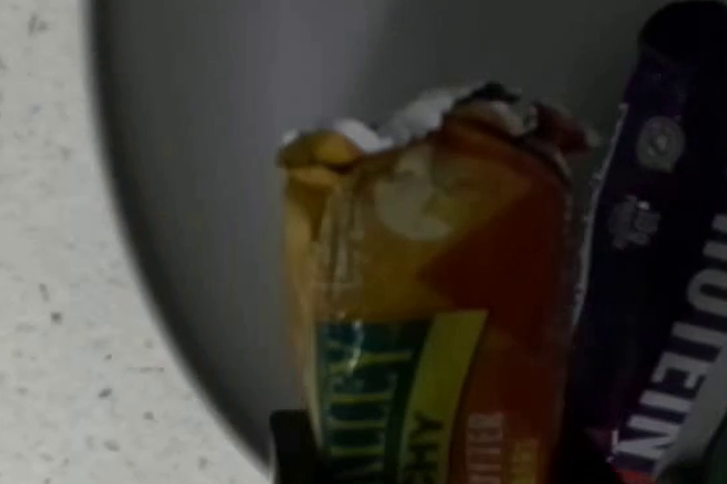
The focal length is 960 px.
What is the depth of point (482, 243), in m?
0.13
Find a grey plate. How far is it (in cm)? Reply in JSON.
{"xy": [211, 194], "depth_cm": 18.4}
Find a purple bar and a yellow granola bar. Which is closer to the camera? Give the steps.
Purple bar: pixel (697, 235), depth ≈ 17.1 cm
Yellow granola bar: pixel (448, 392), depth ≈ 13.8 cm
Comparison: 13.8 < 17.1
Closer to the camera: yellow granola bar
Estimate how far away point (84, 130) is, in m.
0.18
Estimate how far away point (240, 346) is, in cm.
19.5
